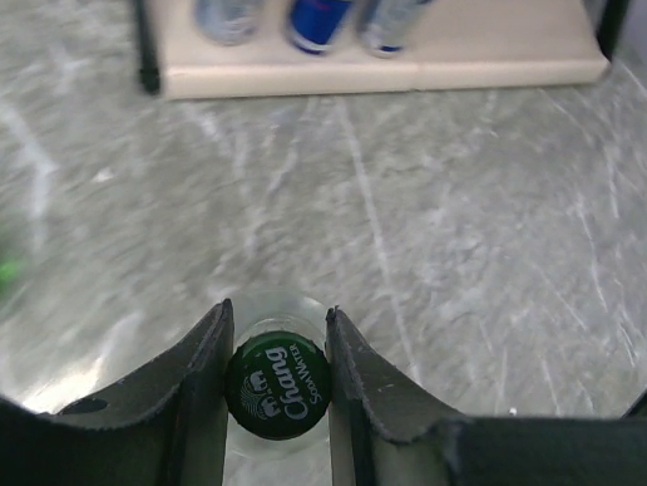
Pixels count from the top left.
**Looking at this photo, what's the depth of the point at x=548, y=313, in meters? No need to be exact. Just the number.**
0.45

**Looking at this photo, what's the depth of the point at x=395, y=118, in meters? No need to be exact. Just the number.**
0.46

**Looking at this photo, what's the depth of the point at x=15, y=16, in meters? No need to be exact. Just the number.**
0.38

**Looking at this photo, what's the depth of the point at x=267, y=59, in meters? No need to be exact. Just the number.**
0.41

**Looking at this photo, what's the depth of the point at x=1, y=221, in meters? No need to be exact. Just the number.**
0.34

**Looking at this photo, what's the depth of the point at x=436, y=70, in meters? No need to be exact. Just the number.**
0.47

